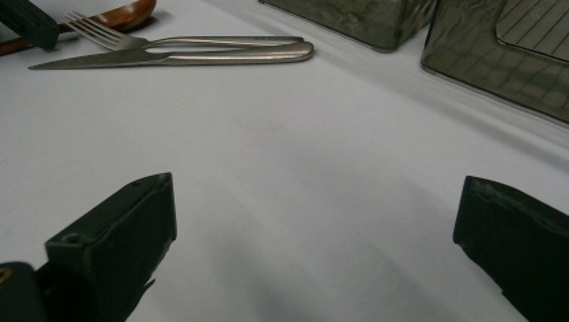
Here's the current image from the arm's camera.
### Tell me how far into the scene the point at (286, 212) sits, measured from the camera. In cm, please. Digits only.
13.8

